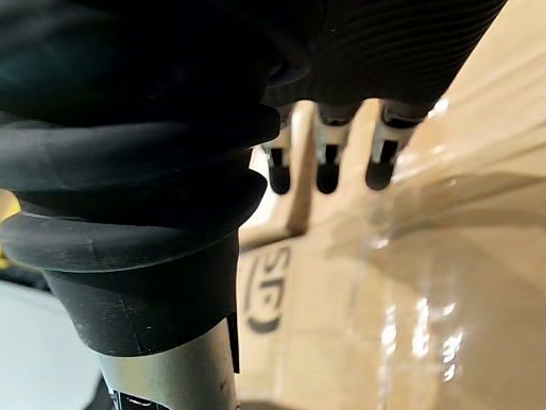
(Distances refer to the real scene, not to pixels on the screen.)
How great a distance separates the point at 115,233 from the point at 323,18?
0.058 meters

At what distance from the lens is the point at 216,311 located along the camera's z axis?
0.078 meters

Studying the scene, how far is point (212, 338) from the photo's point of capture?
0.077 meters

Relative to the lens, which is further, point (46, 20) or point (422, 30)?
point (422, 30)

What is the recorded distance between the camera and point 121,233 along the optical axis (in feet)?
0.183

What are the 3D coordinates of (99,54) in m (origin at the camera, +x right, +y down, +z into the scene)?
(-0.023, -0.020, 0.046)

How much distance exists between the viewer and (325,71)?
8.9 cm

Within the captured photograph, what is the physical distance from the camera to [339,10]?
2.73 inches

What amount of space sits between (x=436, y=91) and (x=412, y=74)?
0.014 meters

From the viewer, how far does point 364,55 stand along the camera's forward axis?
8.4cm

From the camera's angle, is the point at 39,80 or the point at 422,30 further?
the point at 422,30

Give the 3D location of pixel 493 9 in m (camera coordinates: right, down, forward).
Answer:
(0.047, -0.041, 0.069)

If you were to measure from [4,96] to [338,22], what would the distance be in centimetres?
6.3

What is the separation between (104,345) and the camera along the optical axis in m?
0.069

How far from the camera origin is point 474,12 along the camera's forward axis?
0.069 meters
